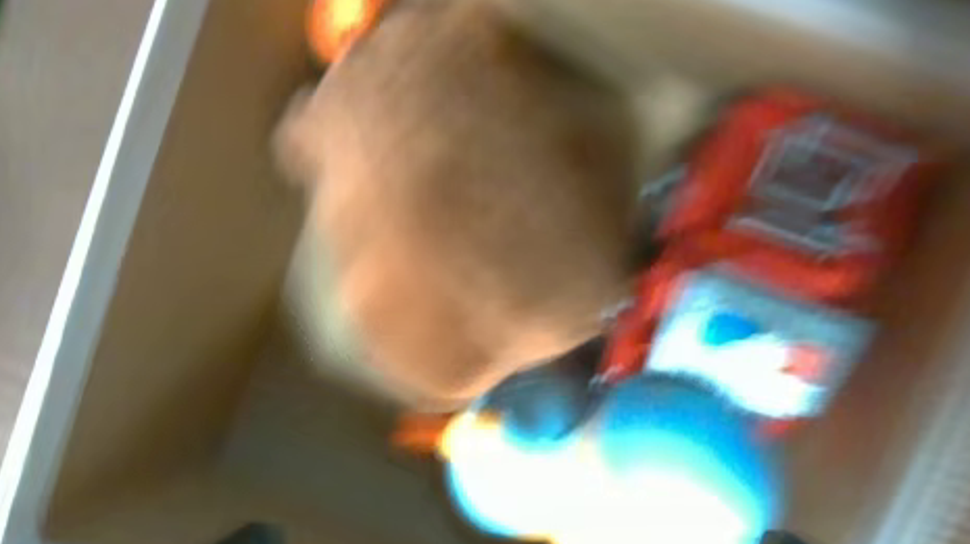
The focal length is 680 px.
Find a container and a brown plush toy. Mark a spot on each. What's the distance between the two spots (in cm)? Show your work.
Container: pixel (186, 432), depth ~ 22.2 cm
Brown plush toy: pixel (455, 142), depth ~ 16.4 cm
Difference across the image ~ 12.2 cm
Depth difference = 22.2 - 16.4 = 5.8 cm
Straight-line distance = sqrt(difference across the image**2 + depth difference**2) = sqrt(12.2**2 + 5.8**2) = 13.5 cm
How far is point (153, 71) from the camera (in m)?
0.150
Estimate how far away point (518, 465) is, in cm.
18.9
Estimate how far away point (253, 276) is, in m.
0.225
